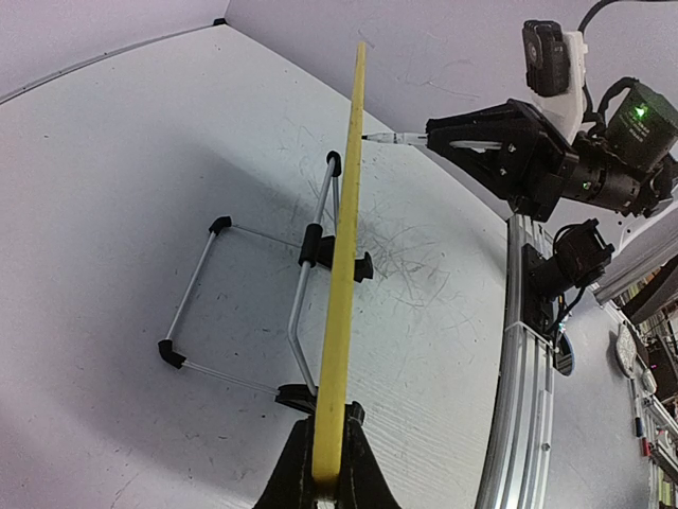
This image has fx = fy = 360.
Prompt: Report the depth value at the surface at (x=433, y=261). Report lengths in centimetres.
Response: about 47.3 cm

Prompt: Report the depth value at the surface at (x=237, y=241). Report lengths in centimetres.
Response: about 34.9 cm

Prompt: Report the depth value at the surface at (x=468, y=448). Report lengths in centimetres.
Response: about 32.6 cm

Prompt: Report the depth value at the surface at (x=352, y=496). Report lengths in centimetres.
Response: about 6.0 cm

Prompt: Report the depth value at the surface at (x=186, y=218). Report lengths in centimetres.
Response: about 33.5 cm

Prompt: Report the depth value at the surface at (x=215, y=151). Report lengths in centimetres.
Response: about 40.7 cm

